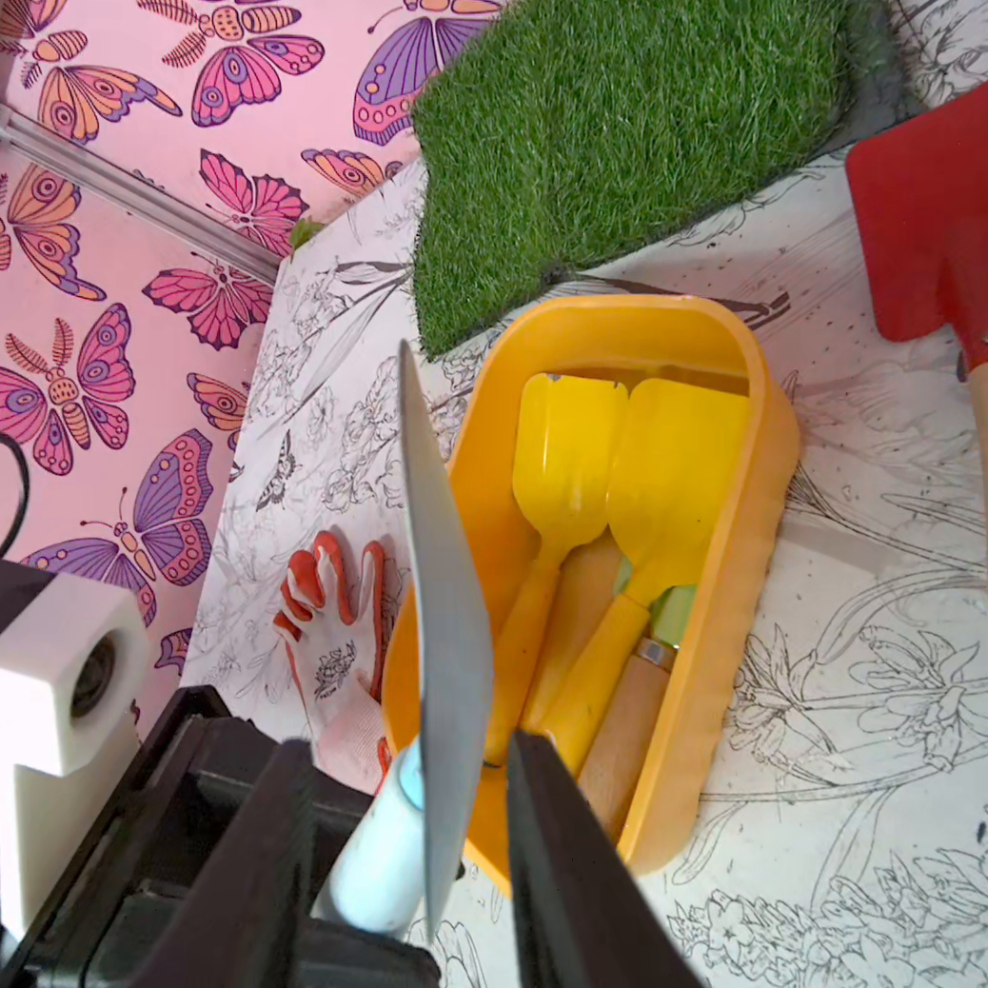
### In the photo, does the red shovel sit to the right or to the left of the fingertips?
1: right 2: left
1: right

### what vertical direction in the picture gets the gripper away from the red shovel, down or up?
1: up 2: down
2: down

